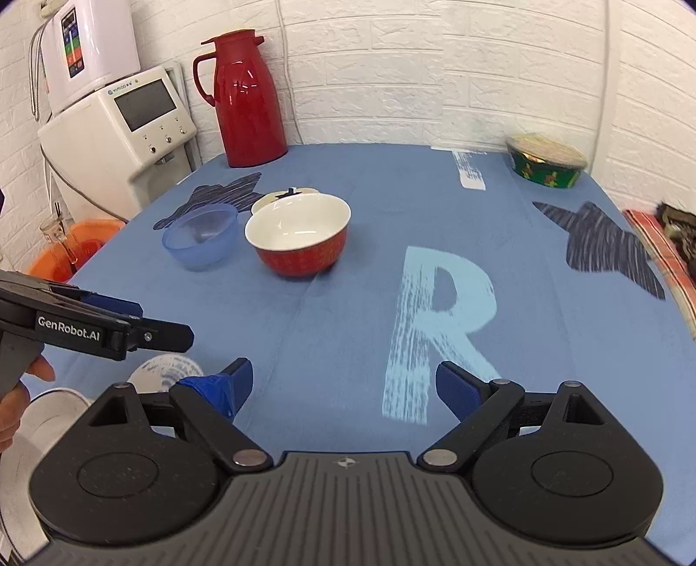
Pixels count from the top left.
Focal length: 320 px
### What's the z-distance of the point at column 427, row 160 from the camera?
22.3 in

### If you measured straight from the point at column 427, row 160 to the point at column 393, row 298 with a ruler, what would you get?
14.7 in

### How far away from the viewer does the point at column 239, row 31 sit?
18.4 in

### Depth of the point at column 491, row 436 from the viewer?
2.5 in

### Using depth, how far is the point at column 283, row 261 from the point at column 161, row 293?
6.8 in

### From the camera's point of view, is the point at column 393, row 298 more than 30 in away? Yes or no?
no

